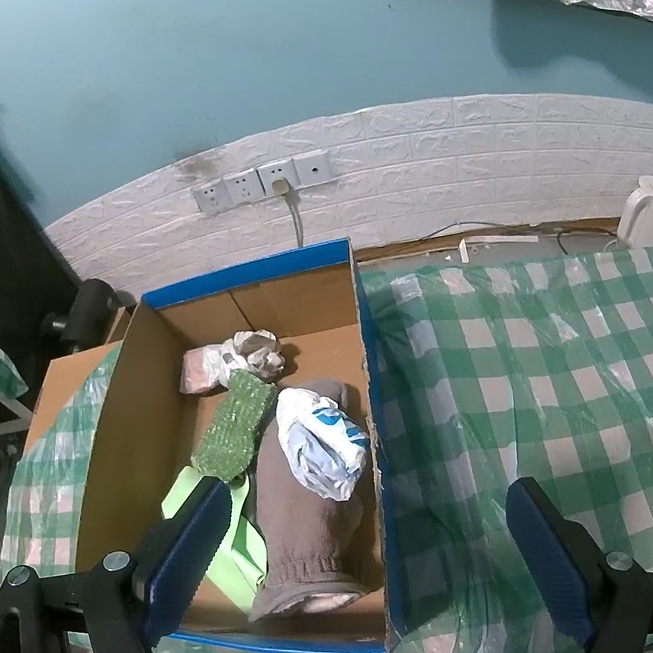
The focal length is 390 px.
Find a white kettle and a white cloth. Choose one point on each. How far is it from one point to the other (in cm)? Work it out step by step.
White kettle: pixel (648, 219), depth: about 69.7 cm
White cloth: pixel (324, 448), depth: about 22.3 cm
Gap across the image: about 81.2 cm
Depth gap = 69.7 - 22.3 = 47.4 cm
Total distance = sqrt(gap across the image^2 + depth gap^2) = sqrt(81.2^2 + 47.4^2) = 94.0 cm
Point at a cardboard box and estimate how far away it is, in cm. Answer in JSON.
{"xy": [304, 293], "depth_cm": 36.5}
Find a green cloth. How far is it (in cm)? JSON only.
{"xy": [226, 448], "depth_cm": 32.2}
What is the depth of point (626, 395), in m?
0.32
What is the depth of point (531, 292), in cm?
38.9
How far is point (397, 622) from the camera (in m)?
0.20
